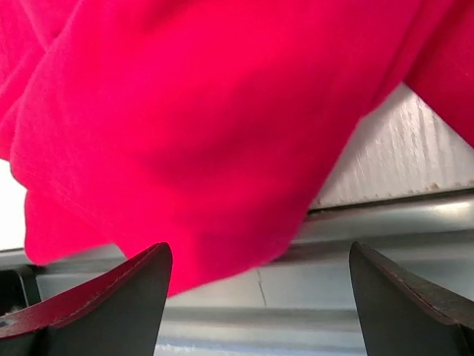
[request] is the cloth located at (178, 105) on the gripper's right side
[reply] nope
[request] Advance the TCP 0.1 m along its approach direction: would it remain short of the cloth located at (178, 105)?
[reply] nope
